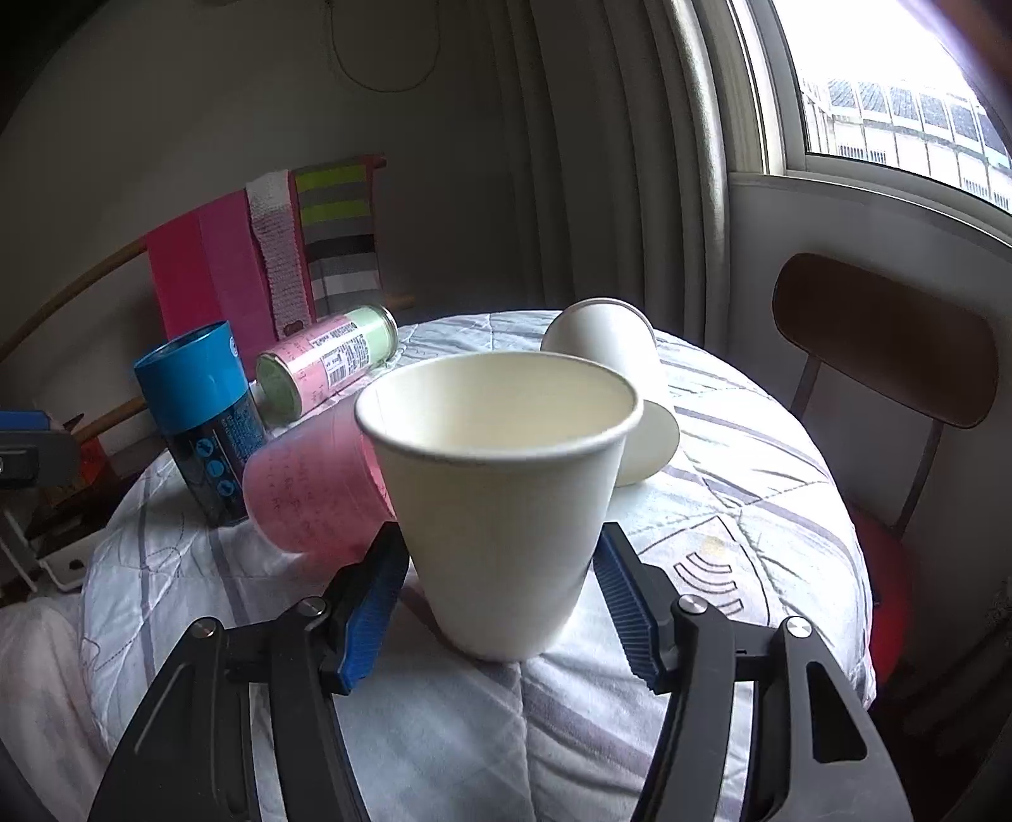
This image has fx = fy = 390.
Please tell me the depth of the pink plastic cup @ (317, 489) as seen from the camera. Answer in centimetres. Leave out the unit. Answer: 13.8
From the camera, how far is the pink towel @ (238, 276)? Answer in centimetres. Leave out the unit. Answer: 83.2
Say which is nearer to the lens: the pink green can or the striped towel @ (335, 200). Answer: pink green can
